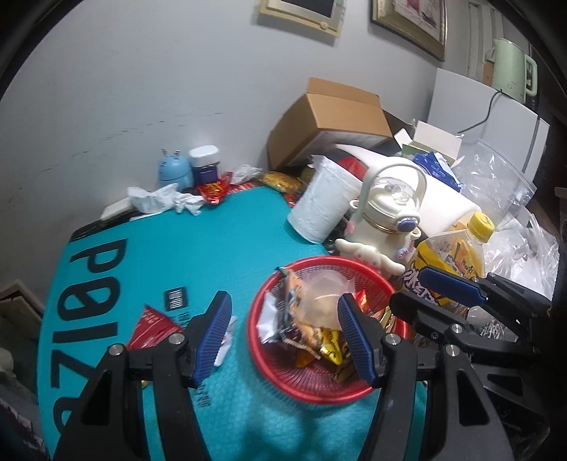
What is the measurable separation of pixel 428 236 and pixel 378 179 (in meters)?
0.107

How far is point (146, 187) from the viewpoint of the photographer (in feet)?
1.545

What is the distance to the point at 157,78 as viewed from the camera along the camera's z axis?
322mm

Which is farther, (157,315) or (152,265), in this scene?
(152,265)

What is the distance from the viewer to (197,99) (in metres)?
0.402

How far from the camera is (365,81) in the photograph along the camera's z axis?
0.538m

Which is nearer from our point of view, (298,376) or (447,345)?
(447,345)

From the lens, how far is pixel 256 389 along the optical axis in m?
0.210

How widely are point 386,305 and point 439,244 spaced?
9.9 centimetres

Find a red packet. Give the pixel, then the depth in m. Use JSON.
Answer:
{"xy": [152, 326], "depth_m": 0.209}

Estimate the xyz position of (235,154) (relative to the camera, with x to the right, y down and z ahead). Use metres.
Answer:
(-0.125, -0.227, 0.541)

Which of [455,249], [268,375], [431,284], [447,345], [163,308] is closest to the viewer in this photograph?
[447,345]

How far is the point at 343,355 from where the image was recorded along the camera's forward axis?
0.202 m

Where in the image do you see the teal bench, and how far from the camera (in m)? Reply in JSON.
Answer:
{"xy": [213, 241], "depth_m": 0.381}

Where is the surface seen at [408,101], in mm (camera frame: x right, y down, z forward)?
(527, -576, 655)

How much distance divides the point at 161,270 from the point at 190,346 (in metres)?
0.307

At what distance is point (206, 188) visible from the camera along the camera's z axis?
18.28 inches

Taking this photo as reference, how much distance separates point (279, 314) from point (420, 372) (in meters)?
0.163

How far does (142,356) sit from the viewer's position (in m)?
0.064
